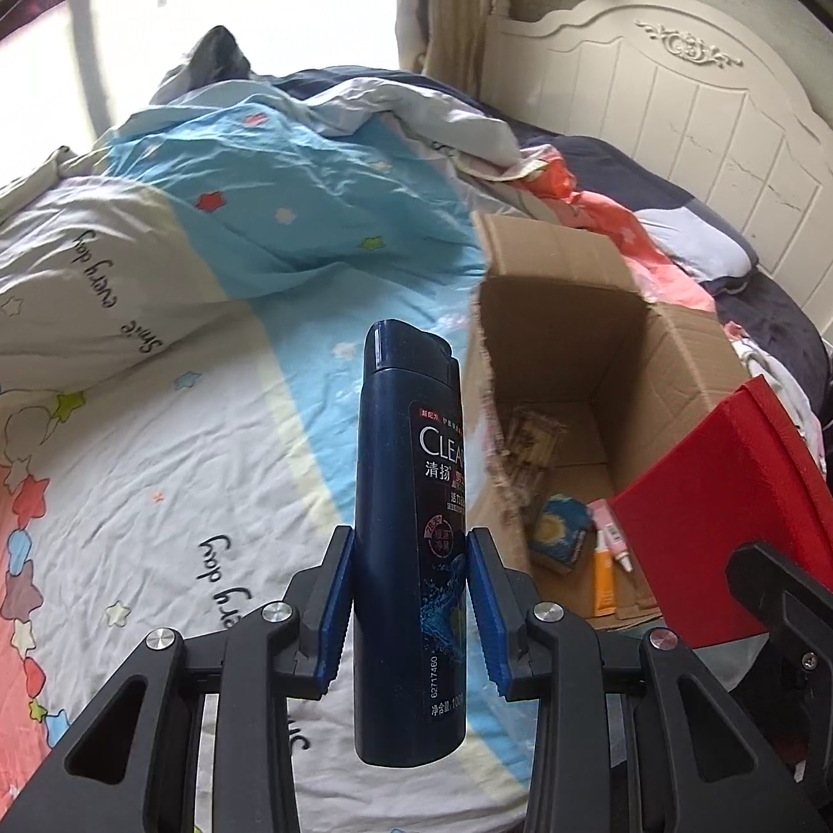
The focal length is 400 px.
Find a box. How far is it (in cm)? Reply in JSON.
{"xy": [669, 385], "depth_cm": 27.2}
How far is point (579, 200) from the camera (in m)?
0.520
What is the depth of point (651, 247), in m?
0.525
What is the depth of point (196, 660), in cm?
6.5
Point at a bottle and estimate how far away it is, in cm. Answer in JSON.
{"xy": [407, 545], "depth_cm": 10.0}
